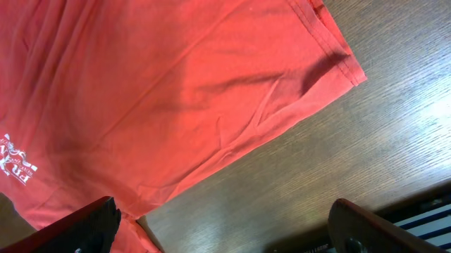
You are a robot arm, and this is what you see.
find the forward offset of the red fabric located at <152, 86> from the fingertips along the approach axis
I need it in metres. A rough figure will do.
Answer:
0.23 metres.
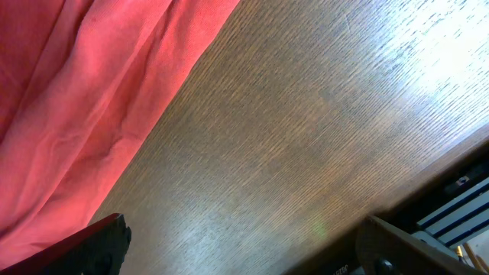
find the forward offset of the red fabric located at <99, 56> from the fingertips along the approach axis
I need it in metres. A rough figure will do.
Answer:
0.09 metres.
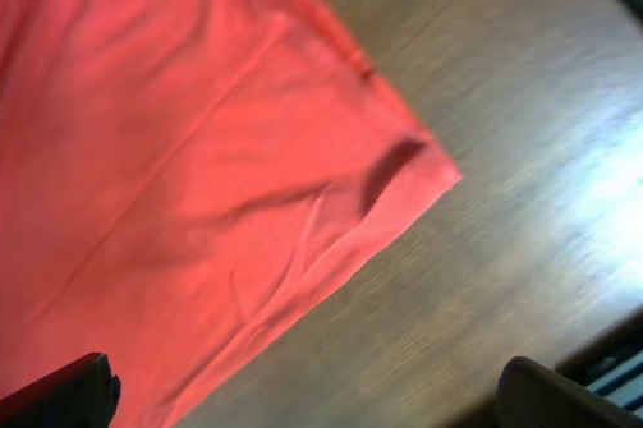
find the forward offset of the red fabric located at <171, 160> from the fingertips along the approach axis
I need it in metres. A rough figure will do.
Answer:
0.21 metres.
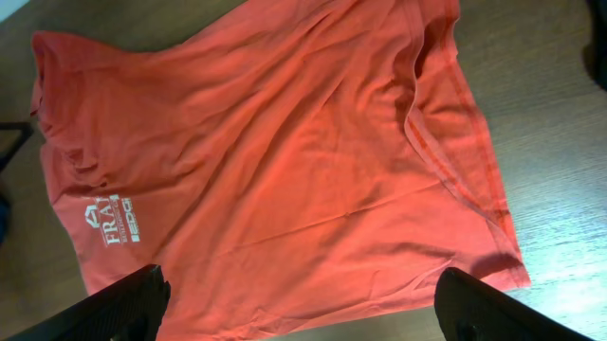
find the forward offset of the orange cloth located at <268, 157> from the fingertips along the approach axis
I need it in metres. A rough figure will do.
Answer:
0.31 metres.
